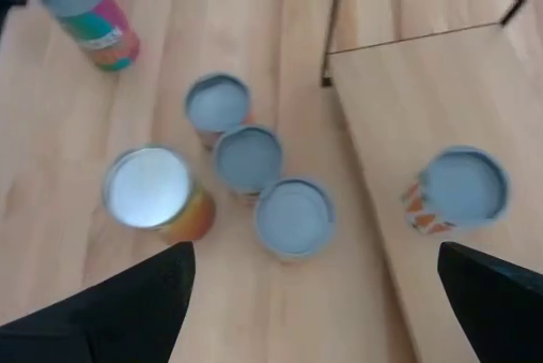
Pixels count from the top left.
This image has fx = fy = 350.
Operator: Determine whether the gripper is lined up with the round grey-topped tin at (x=295, y=215) to a tolerance of 30 mm.
Robot: no
Operator: How far forward is the round grey-topped tin at (x=295, y=215), measured from the fingertips along where the gripper points (mm)?
Robot: 160 mm
